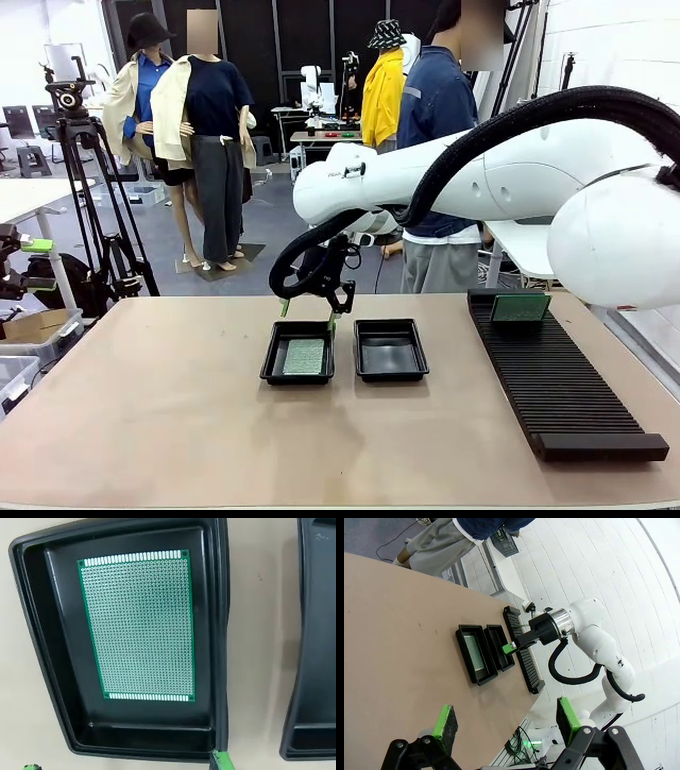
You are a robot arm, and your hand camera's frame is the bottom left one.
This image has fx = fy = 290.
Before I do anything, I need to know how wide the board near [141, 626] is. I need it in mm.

~78 mm

